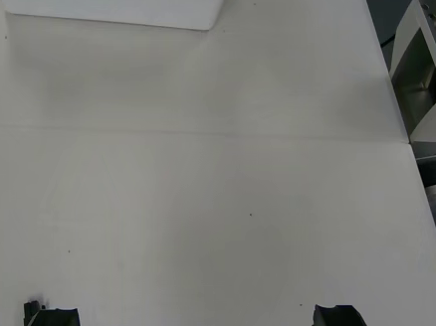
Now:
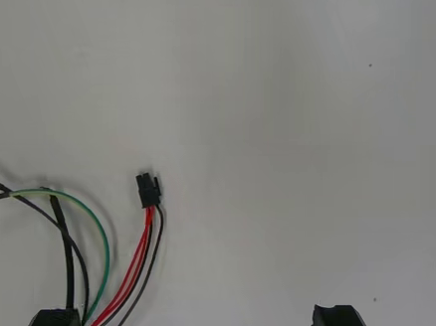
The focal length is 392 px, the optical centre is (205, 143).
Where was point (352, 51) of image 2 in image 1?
[236, 199]
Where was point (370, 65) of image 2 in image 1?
[251, 212]
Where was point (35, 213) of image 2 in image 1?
out of view
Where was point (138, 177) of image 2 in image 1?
[26, 304]
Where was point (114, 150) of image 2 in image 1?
[9, 276]
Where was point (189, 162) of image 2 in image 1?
[79, 292]
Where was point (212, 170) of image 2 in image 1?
[100, 301]
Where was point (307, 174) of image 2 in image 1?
[188, 309]
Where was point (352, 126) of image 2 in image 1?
[232, 266]
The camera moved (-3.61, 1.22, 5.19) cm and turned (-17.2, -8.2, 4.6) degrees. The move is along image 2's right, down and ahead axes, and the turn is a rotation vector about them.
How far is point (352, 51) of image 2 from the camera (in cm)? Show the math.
Same point in image 1: (236, 199)
Lens distortion: small
Without the rotation = (236, 199) rotated by (17.2, 8.2, -4.6) degrees = (294, 75)
Disparity in x = 294 - 352 = -58 px
Pixels from centre = 294 - 205 = 89 px
Depth = (focal length * move right - pixels from centre * move ahead) / disparity = (392 * (-3.61) - 89 * 5.19) / (-58) = (-1415.12 - 461.91) / (-58) = -1877.03 / (-58) = 32.4 cm
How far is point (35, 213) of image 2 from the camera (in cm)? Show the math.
Same point in image 1: out of view, so can't triangulate
Depth ~ 28.4 cm
